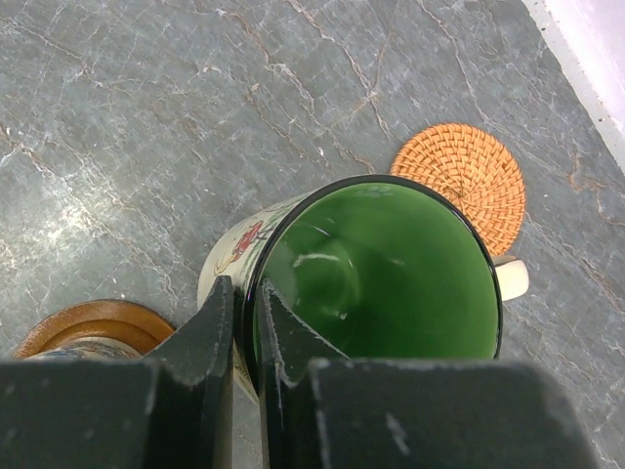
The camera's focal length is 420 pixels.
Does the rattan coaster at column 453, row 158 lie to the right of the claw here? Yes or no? yes
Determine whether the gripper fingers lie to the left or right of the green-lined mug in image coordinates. left
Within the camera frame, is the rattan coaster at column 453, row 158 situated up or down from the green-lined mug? up
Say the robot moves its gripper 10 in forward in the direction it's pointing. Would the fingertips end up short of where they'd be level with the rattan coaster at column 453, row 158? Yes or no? no
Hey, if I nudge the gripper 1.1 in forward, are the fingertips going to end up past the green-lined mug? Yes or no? no
